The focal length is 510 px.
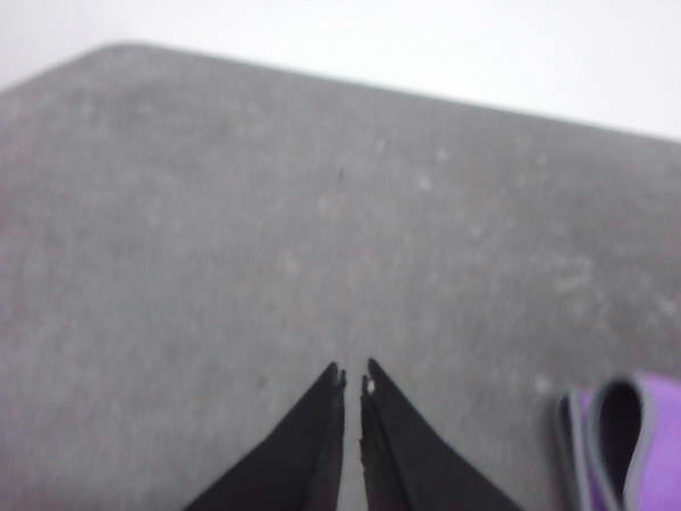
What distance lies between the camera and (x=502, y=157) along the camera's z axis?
55.9 cm

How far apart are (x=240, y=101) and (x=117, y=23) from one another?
26.6cm

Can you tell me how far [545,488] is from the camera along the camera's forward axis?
0.774 feet

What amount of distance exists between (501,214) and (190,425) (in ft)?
1.044

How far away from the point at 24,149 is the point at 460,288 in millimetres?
365

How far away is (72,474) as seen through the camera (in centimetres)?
21.4

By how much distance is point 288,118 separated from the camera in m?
0.566

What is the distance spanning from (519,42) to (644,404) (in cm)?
56.7

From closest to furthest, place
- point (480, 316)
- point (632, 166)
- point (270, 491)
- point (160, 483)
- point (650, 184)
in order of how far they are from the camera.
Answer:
point (270, 491), point (160, 483), point (480, 316), point (650, 184), point (632, 166)

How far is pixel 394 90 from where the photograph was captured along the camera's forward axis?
0.710 meters

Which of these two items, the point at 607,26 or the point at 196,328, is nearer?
the point at 196,328

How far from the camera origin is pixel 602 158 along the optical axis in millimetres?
599

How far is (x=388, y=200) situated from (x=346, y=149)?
10.3cm

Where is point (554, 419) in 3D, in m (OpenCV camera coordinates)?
(0.112, 0.086, 0.270)

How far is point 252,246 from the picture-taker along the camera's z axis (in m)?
0.360

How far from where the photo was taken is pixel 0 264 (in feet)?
1.024

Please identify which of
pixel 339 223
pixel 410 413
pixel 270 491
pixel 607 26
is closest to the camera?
pixel 270 491

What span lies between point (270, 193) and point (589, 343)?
0.259 meters

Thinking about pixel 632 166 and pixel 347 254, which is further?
pixel 632 166

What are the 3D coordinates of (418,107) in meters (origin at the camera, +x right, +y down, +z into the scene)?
(0.100, -0.191, 0.662)

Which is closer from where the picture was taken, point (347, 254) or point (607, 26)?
point (347, 254)

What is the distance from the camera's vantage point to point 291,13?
67.6 cm

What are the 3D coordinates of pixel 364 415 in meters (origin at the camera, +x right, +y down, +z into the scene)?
(0.005, 0.032, 0.104)
